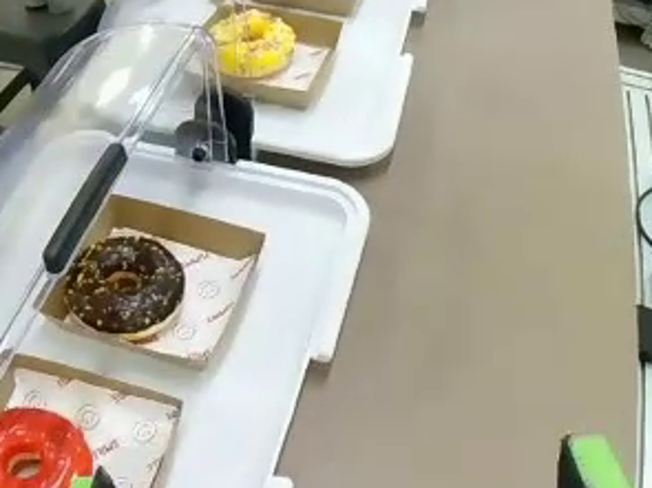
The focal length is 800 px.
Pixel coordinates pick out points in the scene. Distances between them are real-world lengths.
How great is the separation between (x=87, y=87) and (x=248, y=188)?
0.201 m

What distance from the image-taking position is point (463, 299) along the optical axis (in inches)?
25.67

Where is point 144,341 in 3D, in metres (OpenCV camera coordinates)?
(-0.134, 0.072, 0.581)

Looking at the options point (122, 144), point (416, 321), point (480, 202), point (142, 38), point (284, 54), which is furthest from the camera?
point (284, 54)

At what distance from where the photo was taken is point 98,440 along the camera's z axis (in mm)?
532

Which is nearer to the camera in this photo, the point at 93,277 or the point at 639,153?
the point at 93,277

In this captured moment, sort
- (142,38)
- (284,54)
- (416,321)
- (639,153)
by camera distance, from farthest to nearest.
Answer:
1. (639,153)
2. (284,54)
3. (416,321)
4. (142,38)

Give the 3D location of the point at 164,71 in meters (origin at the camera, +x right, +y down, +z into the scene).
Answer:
(-0.107, -0.116, 0.521)

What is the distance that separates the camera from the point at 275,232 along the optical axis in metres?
0.670

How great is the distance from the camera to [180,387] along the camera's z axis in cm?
56.9

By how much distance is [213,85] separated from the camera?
0.644 metres

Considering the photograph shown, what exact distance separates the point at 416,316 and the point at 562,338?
0.123 meters

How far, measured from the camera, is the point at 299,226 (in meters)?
0.676

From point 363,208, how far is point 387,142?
0.088m

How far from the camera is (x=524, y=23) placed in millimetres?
933

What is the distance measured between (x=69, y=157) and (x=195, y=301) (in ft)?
0.609

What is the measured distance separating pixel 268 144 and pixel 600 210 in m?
0.318

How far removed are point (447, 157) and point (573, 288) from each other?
181mm

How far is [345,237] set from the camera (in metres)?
0.656

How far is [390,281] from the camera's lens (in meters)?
0.659

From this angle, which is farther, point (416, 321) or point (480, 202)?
point (480, 202)

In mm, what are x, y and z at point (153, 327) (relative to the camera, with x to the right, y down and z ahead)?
(-126, 62, 579)
